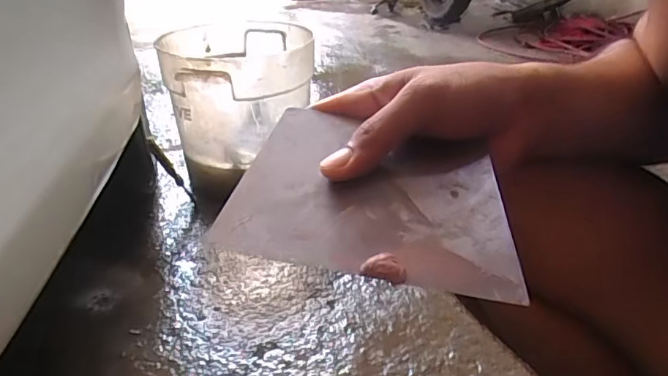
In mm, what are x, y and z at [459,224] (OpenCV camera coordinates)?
(61, 18, 247)

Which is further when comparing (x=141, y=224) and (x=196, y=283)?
(x=141, y=224)

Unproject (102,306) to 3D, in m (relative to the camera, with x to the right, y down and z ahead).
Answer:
(-0.346, 0.176, 0.761)

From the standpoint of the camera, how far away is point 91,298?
77.5 cm

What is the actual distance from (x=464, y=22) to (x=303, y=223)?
7.299 ft

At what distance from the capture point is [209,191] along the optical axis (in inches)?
37.70

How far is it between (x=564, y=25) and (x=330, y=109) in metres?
1.974

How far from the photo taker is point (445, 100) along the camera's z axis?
0.254 meters

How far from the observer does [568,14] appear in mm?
1989

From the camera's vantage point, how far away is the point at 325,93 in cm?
155.8

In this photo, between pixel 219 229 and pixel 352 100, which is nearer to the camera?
pixel 219 229

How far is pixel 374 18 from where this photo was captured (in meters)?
2.243

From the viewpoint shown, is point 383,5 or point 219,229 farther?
point 383,5

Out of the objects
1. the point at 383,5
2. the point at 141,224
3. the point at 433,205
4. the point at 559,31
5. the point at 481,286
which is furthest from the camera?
the point at 383,5

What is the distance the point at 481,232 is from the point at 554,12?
84.25 inches

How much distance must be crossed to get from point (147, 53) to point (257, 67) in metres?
1.171

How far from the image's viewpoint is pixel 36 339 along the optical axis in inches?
27.08

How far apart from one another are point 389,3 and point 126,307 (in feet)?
6.903

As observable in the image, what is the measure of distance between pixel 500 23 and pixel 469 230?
2286mm

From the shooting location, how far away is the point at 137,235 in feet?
2.956

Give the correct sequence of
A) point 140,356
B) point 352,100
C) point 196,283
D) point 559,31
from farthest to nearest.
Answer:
point 559,31, point 196,283, point 140,356, point 352,100

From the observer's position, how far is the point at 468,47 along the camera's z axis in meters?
1.944

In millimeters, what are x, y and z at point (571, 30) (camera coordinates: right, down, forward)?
(901, -600, 1874)
